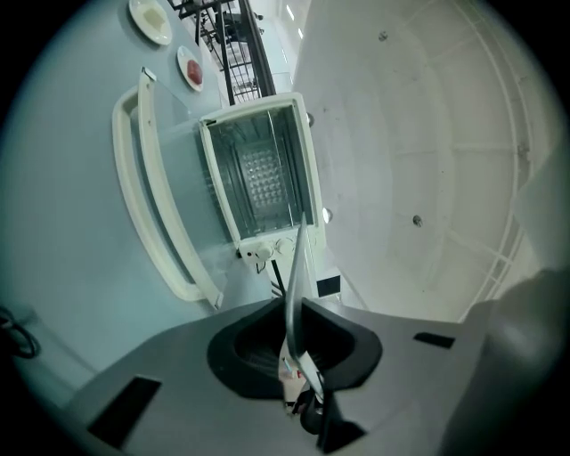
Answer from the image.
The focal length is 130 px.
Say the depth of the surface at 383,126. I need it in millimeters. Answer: 2115 mm
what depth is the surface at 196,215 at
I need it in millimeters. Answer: 233 mm
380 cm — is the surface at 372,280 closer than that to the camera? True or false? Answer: true
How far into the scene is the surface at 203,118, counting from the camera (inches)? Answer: 8.9 in
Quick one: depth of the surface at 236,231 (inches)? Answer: 13.8 in
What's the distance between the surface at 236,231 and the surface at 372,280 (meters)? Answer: 3.399 m
